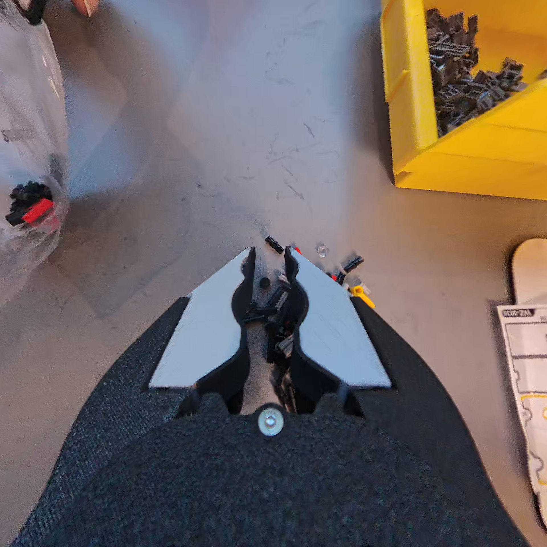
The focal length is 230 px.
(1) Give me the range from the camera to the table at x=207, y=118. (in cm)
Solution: roughly 18.4 cm
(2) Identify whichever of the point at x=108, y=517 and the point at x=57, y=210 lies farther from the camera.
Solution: the point at x=57, y=210
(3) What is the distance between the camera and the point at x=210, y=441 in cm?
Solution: roughly 4.8 cm
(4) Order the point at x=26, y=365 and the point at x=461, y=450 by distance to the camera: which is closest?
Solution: the point at x=461, y=450
